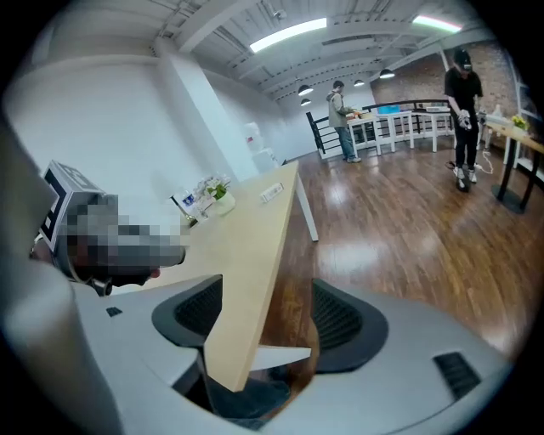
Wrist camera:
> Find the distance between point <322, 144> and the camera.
2.843 m
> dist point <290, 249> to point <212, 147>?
1.362 m
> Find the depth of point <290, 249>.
1.255 m
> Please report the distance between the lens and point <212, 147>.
1.226 m
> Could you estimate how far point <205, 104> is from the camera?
1.070 m
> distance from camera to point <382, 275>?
0.657 m
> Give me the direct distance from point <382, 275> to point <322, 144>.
3.182 m
